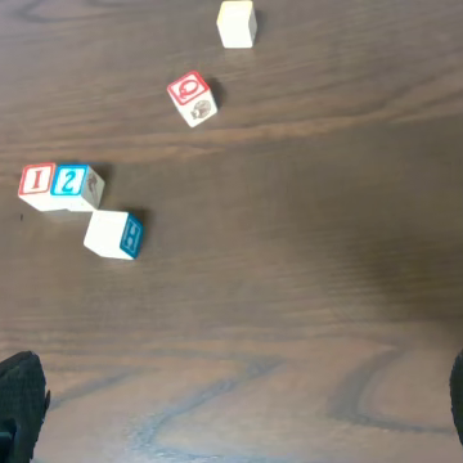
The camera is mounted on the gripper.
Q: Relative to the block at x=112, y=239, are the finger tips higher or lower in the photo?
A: In the photo, the finger tips appear lower than the block at x=112, y=239.
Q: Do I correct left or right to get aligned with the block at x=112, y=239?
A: The answer is left.
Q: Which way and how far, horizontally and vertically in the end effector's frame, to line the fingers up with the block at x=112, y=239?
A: It's 9.9 cm to the left and 6.7 cm down.
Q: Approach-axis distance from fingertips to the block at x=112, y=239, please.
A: 21.2 cm.
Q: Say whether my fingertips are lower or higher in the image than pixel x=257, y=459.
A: In the image, the fingertips appear higher than pixel x=257, y=459.
